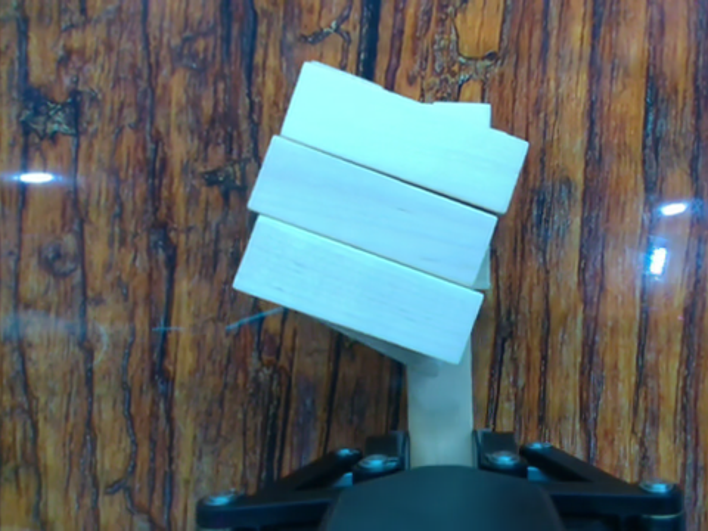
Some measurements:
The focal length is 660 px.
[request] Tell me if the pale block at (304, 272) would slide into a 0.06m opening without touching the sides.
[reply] yes
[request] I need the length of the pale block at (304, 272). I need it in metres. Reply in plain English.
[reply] Roughly 0.076m at its longest.
